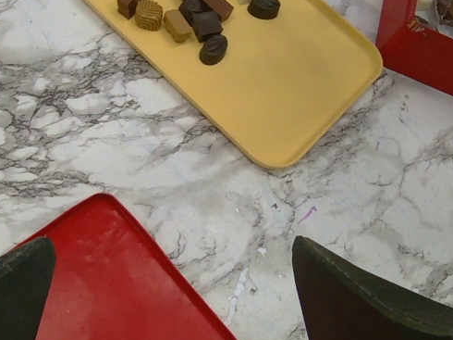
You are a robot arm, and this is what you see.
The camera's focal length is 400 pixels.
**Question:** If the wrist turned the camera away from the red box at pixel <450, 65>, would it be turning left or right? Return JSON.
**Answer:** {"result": "left"}

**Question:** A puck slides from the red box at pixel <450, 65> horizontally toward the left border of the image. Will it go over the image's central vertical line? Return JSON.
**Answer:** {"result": "yes"}

